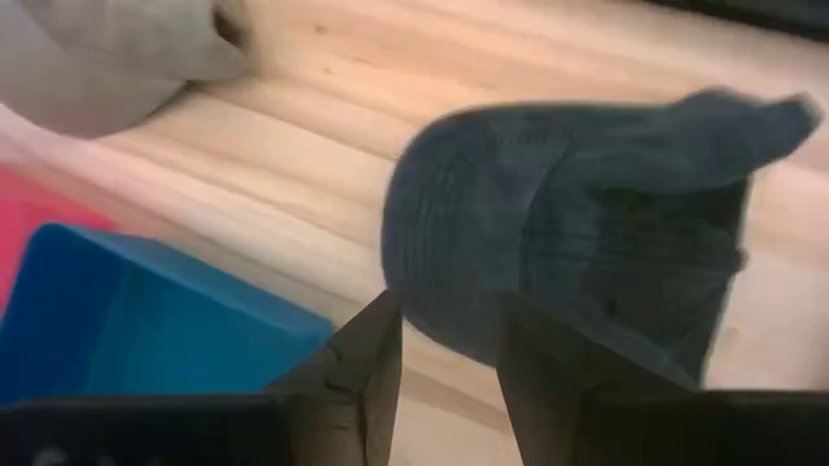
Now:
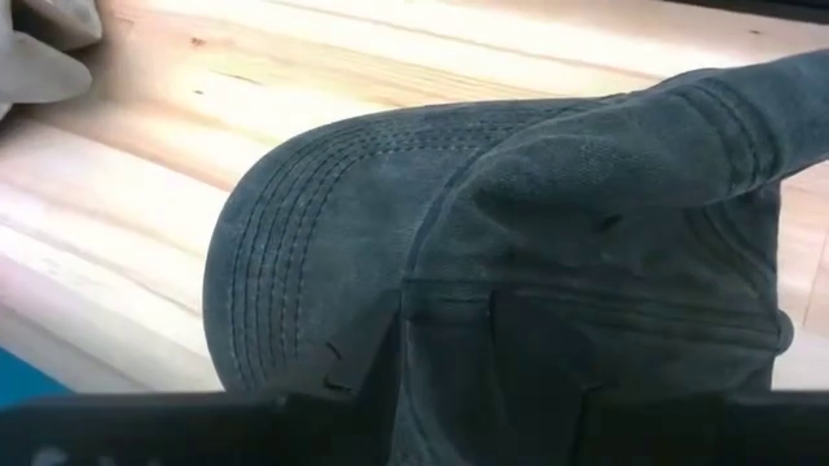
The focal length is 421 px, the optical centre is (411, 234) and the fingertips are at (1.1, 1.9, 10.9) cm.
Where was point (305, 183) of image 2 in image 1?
[450, 164]
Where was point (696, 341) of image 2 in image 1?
[687, 264]
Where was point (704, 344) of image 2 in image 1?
[691, 267]
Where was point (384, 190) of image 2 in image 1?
[506, 173]
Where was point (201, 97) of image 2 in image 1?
[329, 75]
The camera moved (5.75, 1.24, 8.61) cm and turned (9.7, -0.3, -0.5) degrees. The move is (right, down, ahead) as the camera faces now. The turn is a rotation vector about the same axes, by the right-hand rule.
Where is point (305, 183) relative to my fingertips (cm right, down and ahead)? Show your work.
In image 1: (450, 164)
Lens distortion: small
With the camera's turn undone = (450, 164) rotated by (-9.7, 0.3, 0.5) degrees = (452, 236)
Shift in x = 452 - 305 = 147 px
Pixels from centre = 452 - 411 = 41 px
Depth = (focal length * move right - pixels from centre * move ahead) / shift = (421 * 5.75 - 41 * 8.61) / 147 = (2420.75 - 353.01) / 147 = 2067.74 / 147 = 14.1 cm
Right of the camera = (x - centre x) * depth / focal length = (305 - 411) * 14.1 / 421 = -3.6 cm
Down from the camera = (y - centre y) * depth / focal length = (183 - 234) * 14.1 / 421 = -1.7 cm
From the fingertips = (right, down, depth) - fingertips = (-3.6, -1.7, 14.1) - (1.1, 1.9, 10.9) = (-4.7, -3.6, 3.2) cm
Would the fingertips close on that exact spot? no
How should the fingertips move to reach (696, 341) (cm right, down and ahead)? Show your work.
In image 1: (687, 264)
Lens distortion: small
With the camera's turn undone = (687, 264) rotated by (-9.7, 0.3, 0.5) degrees = (697, 340)
Shift in x = 697 - 696 = 1 px, too small to triangulate
Estimated depth ≈ 12.6 cm
Right of the camera = (x - centre x) * depth / focal length = (696 - 411) * 12.6 / 421 = 8.5 cm
Down from the camera = (y - centre y) * depth / focal length = (341 - 234) * 12.6 / 421 = 3.2 cm
From the fingertips = (right, down, depth) - fingertips = (8.5, 3.2, 12.6) - (1.1, 1.9, 10.9) = (7.4, 1.3, 1.7) cm
Would the fingertips close on that exact spot? no
